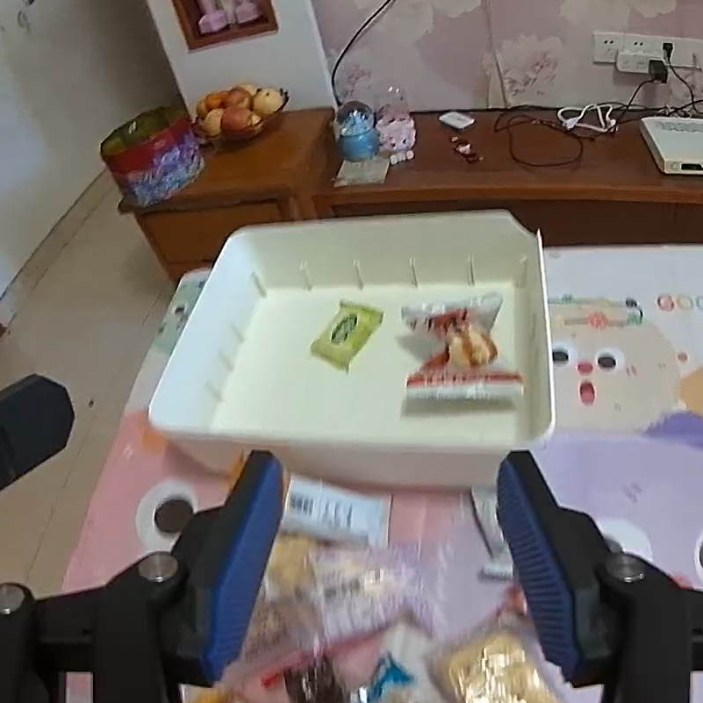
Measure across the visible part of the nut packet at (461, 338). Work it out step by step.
Actual size: about 8.3 cm
Opposite edges: (460, 299), (465, 399)
Size in pixels = sqrt((465 - 460)^2 + (399 - 299)^2) = 100 px
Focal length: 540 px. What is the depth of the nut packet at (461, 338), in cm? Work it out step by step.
Depth = focal length * actual size / size in pixels = 540 * 8.3 / 100 = 44.8 cm
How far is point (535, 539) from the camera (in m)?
0.089
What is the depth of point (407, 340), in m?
0.515
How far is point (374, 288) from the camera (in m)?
0.569
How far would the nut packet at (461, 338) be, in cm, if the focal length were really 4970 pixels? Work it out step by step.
Depth = focal length * actual size / size in pixels = 4970 * 8.3 / 100 = 412.5 cm
